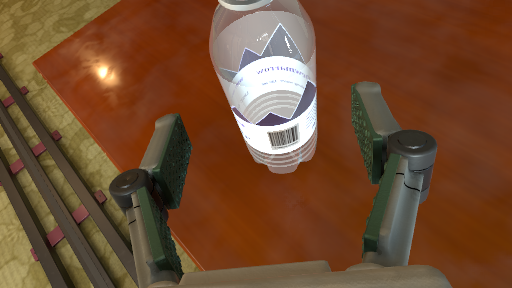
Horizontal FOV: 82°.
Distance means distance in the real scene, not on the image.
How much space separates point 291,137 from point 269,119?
0.029 metres

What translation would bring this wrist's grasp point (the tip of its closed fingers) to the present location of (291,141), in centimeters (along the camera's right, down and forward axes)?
(1.9, 0.8, 4.3)

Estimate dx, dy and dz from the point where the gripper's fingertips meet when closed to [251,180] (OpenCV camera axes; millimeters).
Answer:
(-9, 41, 92)

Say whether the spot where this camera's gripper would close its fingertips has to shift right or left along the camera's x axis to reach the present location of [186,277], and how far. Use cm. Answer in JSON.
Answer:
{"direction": "left", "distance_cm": 2.2}

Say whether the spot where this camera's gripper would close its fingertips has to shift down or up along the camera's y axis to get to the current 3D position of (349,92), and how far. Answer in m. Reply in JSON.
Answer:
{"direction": "up", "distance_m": 0.038}

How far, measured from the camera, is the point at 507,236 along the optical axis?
196 mm

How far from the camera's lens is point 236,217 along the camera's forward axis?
9.32 inches

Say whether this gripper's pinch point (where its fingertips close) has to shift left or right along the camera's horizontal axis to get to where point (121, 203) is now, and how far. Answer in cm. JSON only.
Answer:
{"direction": "left", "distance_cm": 5.8}

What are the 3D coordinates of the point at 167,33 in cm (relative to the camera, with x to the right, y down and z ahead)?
(-11.0, -13.8, 36.9)

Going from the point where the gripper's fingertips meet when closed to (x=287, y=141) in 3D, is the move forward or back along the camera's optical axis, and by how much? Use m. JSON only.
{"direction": "forward", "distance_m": 0.041}

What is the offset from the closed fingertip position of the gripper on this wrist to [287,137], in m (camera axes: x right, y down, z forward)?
(0.015, 0.006, 0.037)

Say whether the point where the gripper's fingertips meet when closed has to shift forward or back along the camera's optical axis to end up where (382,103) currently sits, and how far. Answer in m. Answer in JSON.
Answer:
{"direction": "back", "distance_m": 0.027}

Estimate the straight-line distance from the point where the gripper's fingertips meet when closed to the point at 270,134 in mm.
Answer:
32

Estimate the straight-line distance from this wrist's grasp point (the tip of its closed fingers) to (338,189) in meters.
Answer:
0.106

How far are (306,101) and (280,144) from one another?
38 millimetres

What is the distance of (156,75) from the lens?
0.335m

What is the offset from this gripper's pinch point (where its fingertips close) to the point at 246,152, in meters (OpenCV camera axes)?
(-0.014, 0.018, 0.106)

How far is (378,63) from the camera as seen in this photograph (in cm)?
28.6

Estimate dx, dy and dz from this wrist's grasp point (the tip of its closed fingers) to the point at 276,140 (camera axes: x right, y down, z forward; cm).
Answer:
(0.8, 0.8, 3.8)
